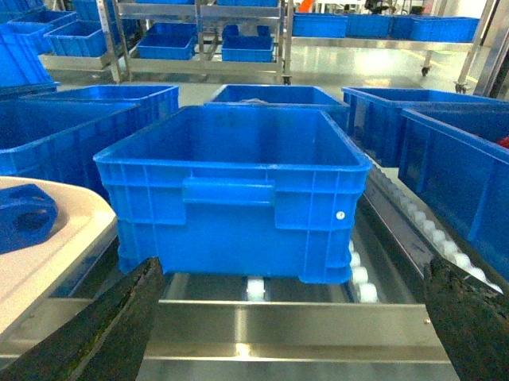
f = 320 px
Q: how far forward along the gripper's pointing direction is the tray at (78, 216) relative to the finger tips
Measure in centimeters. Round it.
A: Approximately 19 cm.
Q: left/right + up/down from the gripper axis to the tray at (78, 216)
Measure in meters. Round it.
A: Left 0.19 m; down 0.11 m.
